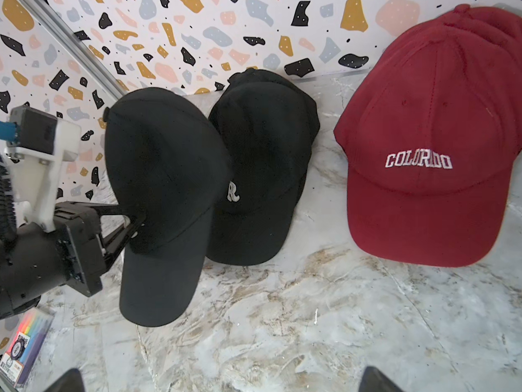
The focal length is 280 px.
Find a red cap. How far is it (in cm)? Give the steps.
Pixel: (435, 127)
Opposite edges: (383, 257), (493, 8)
Apparent span = √((493 - 383)² + (257 - 8)²) = 272 px
Actual span ≈ 30.9 cm
Depth = focal length · actual span / apparent span = 280 · 30.9 / 272 = 31.8 cm
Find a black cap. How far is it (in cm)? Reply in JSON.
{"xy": [168, 164], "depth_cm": 31.7}
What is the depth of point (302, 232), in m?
0.42
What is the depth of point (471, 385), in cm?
27.1
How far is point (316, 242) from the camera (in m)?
0.40
